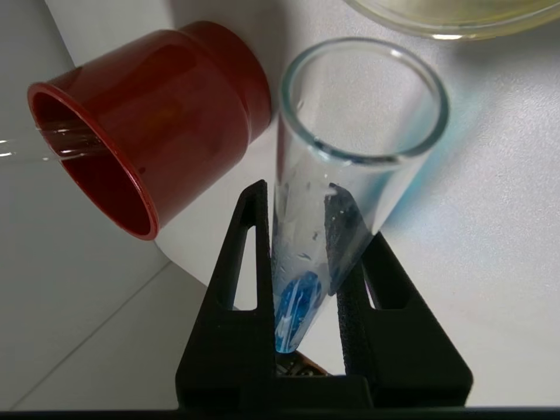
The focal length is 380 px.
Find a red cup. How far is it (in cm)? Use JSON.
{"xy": [168, 97], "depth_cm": 15.8}
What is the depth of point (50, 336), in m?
0.445
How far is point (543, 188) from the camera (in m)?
0.138
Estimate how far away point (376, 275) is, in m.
0.094
